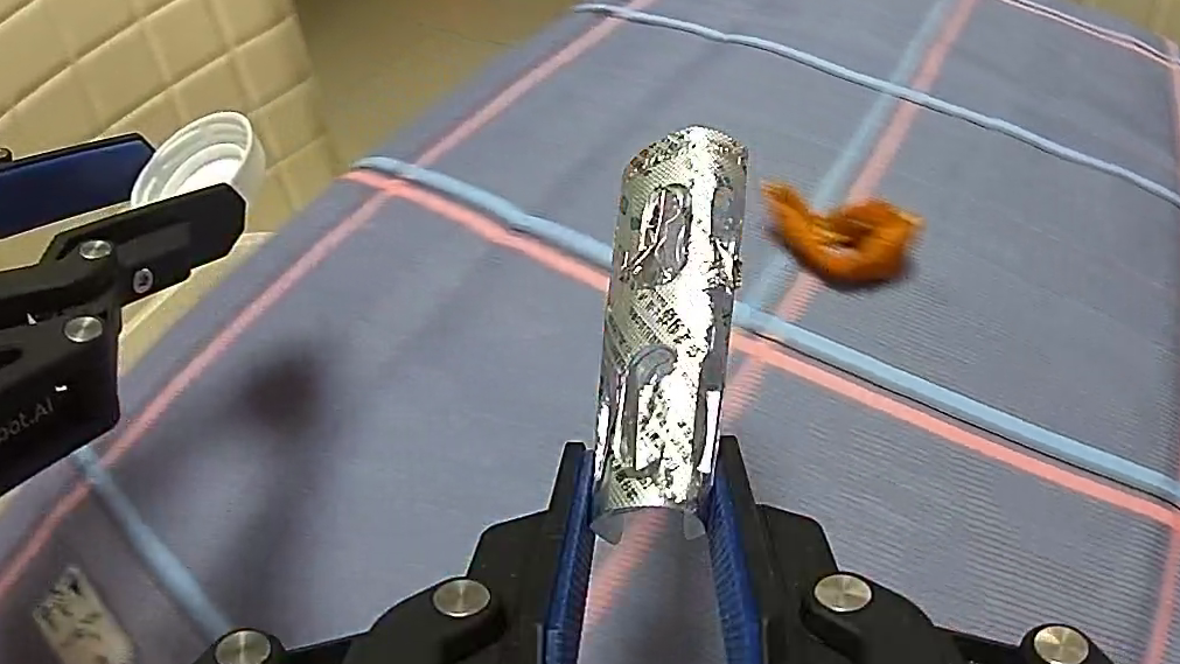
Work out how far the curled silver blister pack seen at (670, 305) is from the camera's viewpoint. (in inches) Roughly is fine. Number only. 5
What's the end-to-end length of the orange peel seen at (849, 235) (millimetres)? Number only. 48
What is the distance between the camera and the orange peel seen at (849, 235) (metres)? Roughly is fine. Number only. 0.24
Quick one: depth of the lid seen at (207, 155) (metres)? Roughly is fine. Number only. 0.17
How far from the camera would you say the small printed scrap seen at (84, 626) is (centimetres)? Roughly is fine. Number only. 15
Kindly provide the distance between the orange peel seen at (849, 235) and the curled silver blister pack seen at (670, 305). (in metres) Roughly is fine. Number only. 0.14
